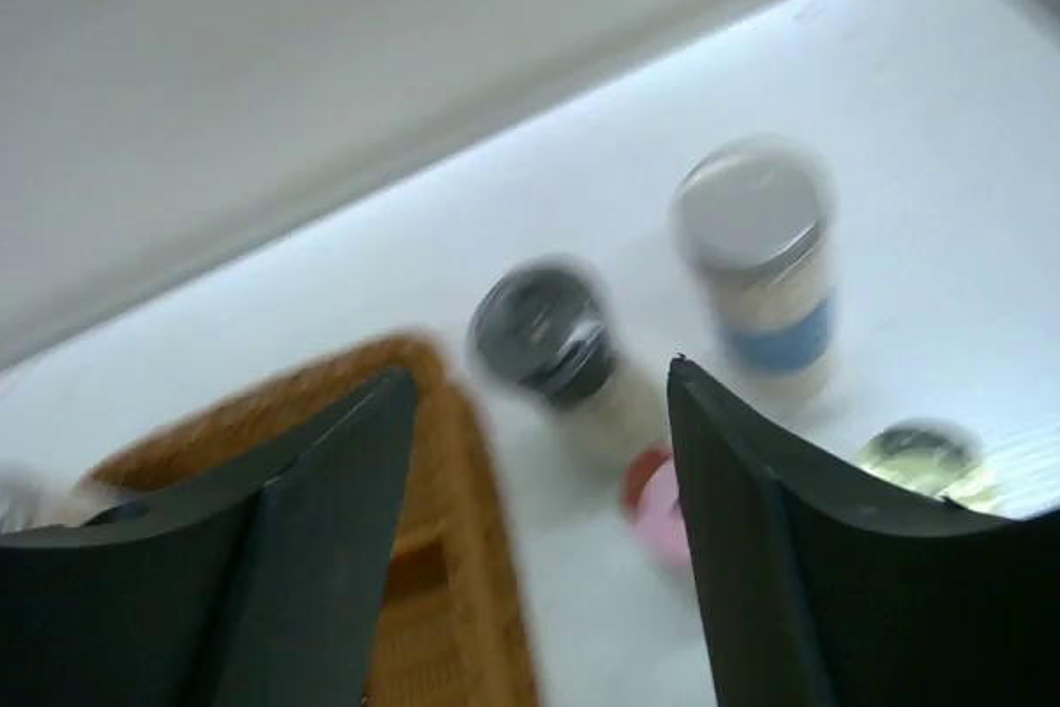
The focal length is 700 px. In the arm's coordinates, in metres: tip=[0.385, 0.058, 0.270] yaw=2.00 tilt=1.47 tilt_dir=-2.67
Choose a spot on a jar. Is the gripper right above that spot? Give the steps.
Jar: at (748, 208)
Where the gripper would land: (742, 588)
Gap right in the picture ≈ 0.045 m
Gap up in the picture ≈ 0.109 m
Picture right, in the arm's axes = (cos(yaw), sin(yaw)) = (cos(2.00), sin(2.00)) = (-0.416, 0.909)
Picture up, in the arm's axes = (-sin(yaw), cos(yaw)) = (-0.909, -0.416)
Move = gap right × picture right + gap up × picture up = 0.045 × (-0.416, 0.909) + 0.109 × (-0.909, -0.416) = (-0.118, -0.004) m
Goal = tip + move = (0.385, 0.058) + (-0.118, -0.004) = (0.267, 0.054) m
Distance to move = √((-0.118)² + (-0.004)²) = 0.118 m
Lined up (within 0.02 m)? 0.118 ≥ 0.02, so no
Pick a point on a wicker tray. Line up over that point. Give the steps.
Wicker tray: at (431, 626)
Where the gripper would land: (742, 588)
Gap right in the picture ≈ -0.168 m
Gap up in the picture ≈ -0.009 m
Picture right, in the arm's axes = (cos(yaw), sin(yaw)) = (cos(2.00), sin(2.00)) = (-0.416, 0.909)
Picture up, in the arm's axes = (-sin(yaw), cos(yaw)) = (-0.909, -0.416)
Move = gap right × picture right + gap up × picture up = -0.168 × (-0.416, 0.909) + (-0.009) × (-0.909, -0.416) = (0.078, -0.149) m
Goal = tip + move = (0.385, 0.058) + (0.078, -0.149) = (0.463, -0.091) m
Distance to move = √(0.078² + (-0.149)²) = 0.168 m
Lined up to begin with (within 0.02 m)? 0.168 ≥ 0.02, so no
